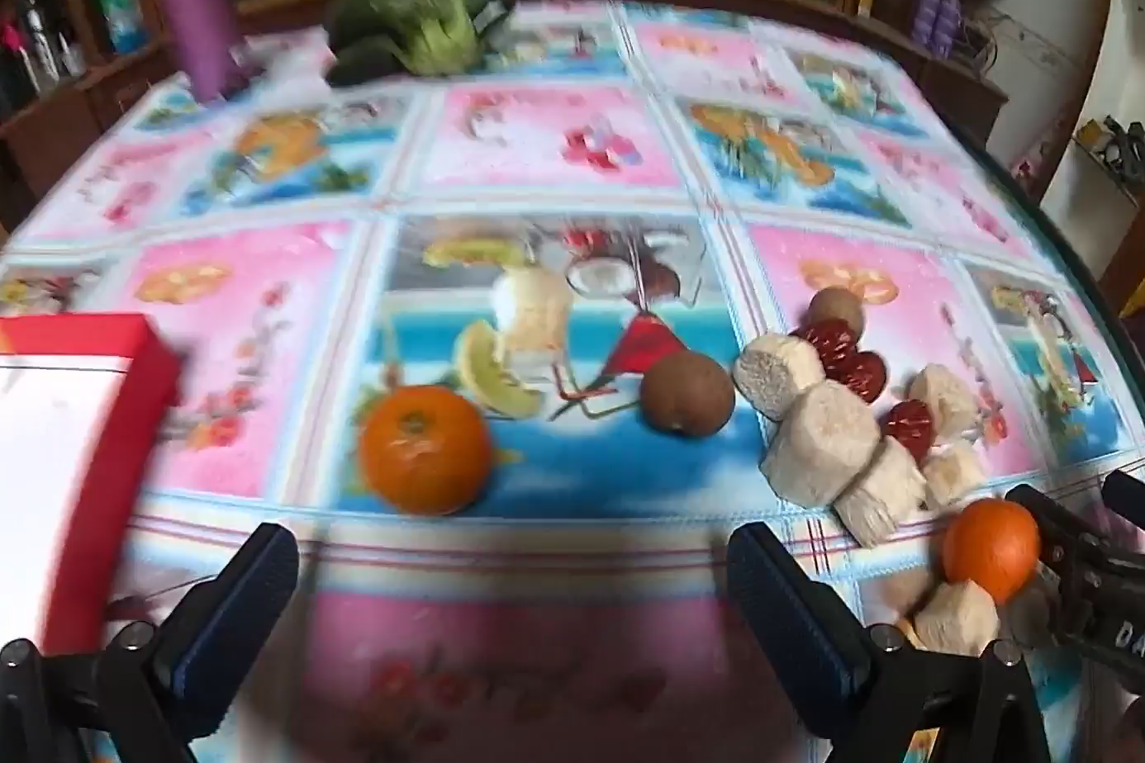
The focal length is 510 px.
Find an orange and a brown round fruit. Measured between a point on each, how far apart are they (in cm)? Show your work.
Orange: pixel (425, 450), depth ≈ 10.7 cm
Brown round fruit: pixel (687, 394), depth ≈ 12.1 cm
Offset in the image plane ≈ 6.3 cm
Depth offset = 12.1 - 10.7 = 1.4 cm
Distance = √(offset in the image plane² + depth offset²) = √(6.3² + 1.4²) = 6.5 cm
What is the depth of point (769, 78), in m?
0.309
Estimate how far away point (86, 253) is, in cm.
20.6
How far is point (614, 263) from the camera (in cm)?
17.4
